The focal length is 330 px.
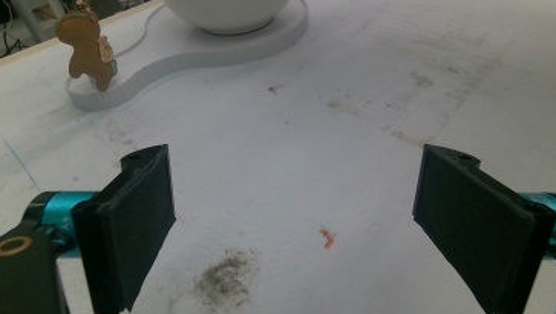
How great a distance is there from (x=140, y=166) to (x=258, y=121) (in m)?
0.16

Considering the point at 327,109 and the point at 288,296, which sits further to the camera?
the point at 327,109

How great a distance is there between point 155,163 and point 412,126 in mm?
187

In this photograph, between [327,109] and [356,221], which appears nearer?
[356,221]

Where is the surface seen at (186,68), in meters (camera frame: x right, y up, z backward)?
(-0.084, 0.081, -0.300)

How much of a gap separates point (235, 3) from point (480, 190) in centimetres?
24.6

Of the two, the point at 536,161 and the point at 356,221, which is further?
the point at 536,161

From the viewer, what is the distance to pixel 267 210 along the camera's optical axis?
184 millimetres

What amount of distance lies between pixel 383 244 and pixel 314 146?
0.08 m

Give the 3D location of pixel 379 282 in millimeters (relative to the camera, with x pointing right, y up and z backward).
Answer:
(46, -57, -153)

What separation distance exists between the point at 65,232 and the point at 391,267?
13.7 cm

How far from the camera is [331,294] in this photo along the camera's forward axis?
14.9 cm

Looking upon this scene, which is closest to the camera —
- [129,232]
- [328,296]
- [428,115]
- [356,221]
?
[129,232]

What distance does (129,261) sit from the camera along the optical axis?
0.250ft

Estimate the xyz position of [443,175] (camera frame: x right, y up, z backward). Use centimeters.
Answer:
(4.7, -0.5, -9.7)

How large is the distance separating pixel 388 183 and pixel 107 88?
21.9 centimetres

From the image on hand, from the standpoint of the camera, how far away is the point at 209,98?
265 millimetres

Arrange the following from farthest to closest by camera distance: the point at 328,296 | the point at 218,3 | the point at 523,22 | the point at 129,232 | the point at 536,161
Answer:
the point at 523,22 > the point at 218,3 > the point at 536,161 > the point at 328,296 > the point at 129,232

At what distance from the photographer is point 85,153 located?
225 millimetres

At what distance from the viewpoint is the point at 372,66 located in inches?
11.35

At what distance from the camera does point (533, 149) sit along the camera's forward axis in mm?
209

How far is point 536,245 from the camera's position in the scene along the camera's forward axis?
70mm

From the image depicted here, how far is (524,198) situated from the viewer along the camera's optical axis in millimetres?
76
